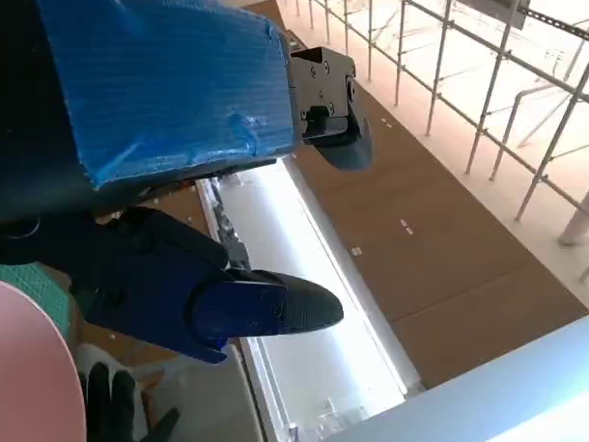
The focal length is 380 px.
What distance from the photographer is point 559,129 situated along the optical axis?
222.4cm

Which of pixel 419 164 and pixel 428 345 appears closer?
pixel 428 345

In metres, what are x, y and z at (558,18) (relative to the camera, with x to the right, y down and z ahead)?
(1.483, -1.136, 2.086)

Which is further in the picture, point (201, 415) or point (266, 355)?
point (266, 355)

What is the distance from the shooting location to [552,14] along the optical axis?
2114mm

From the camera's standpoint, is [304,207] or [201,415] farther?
[304,207]

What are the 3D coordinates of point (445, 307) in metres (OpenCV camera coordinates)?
(0.773, 0.442, 1.919)

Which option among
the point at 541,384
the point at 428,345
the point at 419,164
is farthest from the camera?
the point at 419,164

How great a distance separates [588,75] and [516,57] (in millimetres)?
536

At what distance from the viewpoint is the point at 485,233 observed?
2163 mm

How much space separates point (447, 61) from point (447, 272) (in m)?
1.839

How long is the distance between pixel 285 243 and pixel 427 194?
98.0cm

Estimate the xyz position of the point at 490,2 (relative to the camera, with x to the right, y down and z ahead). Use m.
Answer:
(1.257, -1.399, 2.378)

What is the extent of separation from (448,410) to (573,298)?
124.3cm

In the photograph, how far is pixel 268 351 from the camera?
2.085 m

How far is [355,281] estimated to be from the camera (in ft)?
7.051

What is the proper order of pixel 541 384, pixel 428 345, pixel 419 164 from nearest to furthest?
pixel 541 384, pixel 428 345, pixel 419 164

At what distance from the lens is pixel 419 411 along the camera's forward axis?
3.532ft

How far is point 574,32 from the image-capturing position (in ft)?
6.476

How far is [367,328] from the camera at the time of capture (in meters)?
2.015

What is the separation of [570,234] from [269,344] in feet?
6.489

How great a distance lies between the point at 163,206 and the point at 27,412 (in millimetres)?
2279

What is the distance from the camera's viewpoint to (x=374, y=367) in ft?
6.378
